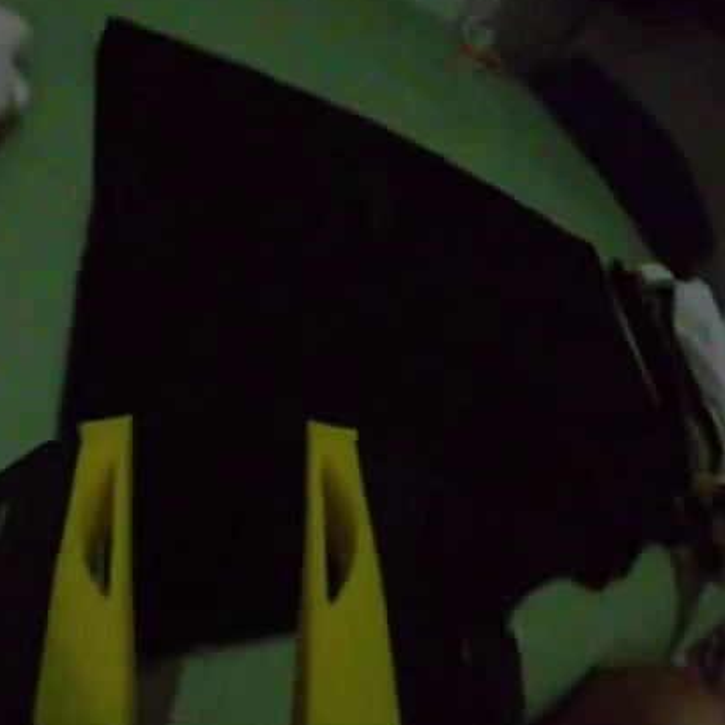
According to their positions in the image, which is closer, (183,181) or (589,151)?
(183,181)

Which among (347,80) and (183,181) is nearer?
(183,181)

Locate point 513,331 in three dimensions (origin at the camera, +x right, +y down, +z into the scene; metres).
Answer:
(0.127, -0.028, 0.418)

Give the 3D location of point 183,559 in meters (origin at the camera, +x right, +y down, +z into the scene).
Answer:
(-0.070, 0.078, 0.176)

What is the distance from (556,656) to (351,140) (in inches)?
16.55

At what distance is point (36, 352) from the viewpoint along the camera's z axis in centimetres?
17.3

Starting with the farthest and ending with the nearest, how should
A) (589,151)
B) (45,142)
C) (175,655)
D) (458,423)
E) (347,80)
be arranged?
(589,151) > (347,80) > (458,423) > (45,142) > (175,655)

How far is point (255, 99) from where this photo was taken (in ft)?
1.151

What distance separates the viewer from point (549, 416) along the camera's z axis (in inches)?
15.62

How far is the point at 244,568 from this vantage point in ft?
0.632

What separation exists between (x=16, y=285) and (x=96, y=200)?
68 millimetres

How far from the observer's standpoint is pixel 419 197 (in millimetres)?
421

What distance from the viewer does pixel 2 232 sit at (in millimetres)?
184

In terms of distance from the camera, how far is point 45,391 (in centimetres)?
16.9

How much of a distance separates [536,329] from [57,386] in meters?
0.393

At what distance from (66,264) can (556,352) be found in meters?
0.403

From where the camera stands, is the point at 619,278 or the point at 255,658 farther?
the point at 619,278

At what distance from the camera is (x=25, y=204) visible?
7.78 inches

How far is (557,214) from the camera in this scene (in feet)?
2.335

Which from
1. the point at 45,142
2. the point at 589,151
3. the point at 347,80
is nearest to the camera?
the point at 45,142

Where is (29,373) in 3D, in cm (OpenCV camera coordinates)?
(-13.1, 0.0, 16.7)

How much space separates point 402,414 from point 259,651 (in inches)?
6.26

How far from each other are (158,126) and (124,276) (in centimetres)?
12.2
